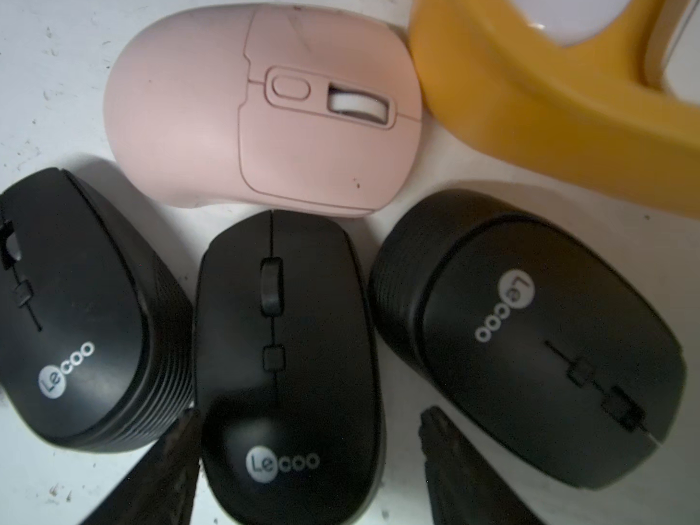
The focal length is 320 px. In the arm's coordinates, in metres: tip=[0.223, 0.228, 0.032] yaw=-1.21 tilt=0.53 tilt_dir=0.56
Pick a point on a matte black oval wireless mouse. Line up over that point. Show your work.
Matte black oval wireless mouse: at (283, 334)
Where the gripper would land: (315, 424)
Offset right in the picture ≈ -0.009 m
Offset up in the picture ≈ 0.025 m
Picture right, in the arm's axes = (cos(yaw), sin(yaw)) = (cos(-1.21), sin(-1.21)) = (0.353, -0.936)
Picture up, in the arm's axes = (-sin(yaw), cos(yaw)) = (0.936, 0.353)
Move = offset right × picture right + offset up × picture up = -0.009 × (0.353, -0.936) + 0.025 × (0.936, 0.353) = (0.020, 0.017) m
Target = tip + move = (0.223, 0.228) + (0.020, 0.017) = (0.243, 0.245) m
Distance to move = √(0.020² + 0.017²) = 0.026 m
Lined up to begin with (within 0.02 m)? 0.026 ≥ 0.02, so no
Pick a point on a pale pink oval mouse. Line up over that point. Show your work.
Pale pink oval mouse: at (265, 110)
Where the gripper would land: (315, 424)
Offset right in the picture ≈ -0.013 m
Offset up in the picture ≈ 0.083 m
Picture right, in the arm's axes = (cos(yaw), sin(yaw)) = (cos(-1.21), sin(-1.21)) = (0.353, -0.936)
Picture up, in the arm's axes = (-sin(yaw), cos(yaw)) = (0.936, 0.353)
Move = offset right × picture right + offset up × picture up = -0.013 × (0.353, -0.936) + 0.083 × (0.936, 0.353) = (0.073, 0.041) m
Target = tip + move = (0.223, 0.228) + (0.073, 0.041) = (0.296, 0.269) m
Distance to move = √(0.073² + 0.041²) = 0.084 m
Lined up to begin with (within 0.02 m)? 0.084 ≥ 0.02, so no
